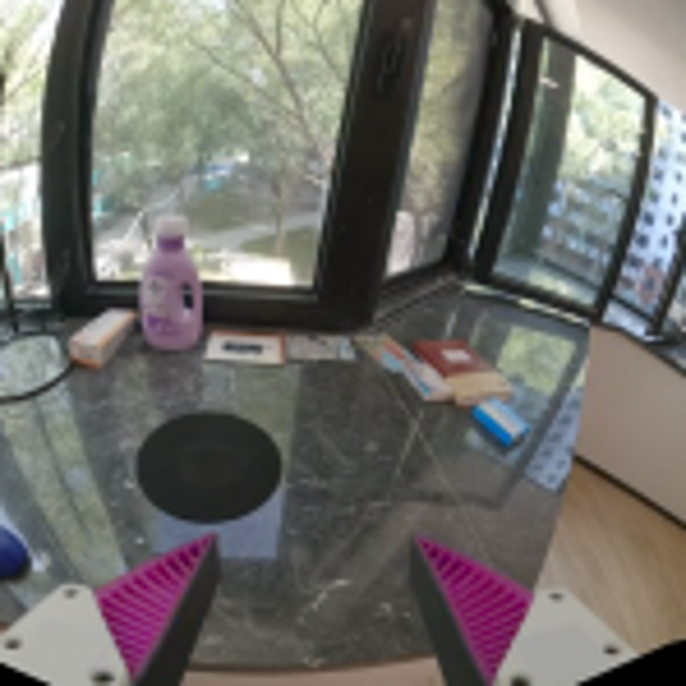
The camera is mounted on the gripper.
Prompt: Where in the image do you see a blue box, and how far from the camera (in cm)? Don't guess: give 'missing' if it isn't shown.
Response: (499,425), 71 cm

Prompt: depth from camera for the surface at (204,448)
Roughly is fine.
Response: 56 cm

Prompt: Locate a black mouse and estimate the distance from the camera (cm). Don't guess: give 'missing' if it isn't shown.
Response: missing

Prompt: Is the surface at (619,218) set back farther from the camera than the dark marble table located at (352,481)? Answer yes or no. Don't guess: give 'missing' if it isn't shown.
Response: Yes

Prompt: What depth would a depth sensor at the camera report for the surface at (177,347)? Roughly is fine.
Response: 77 cm

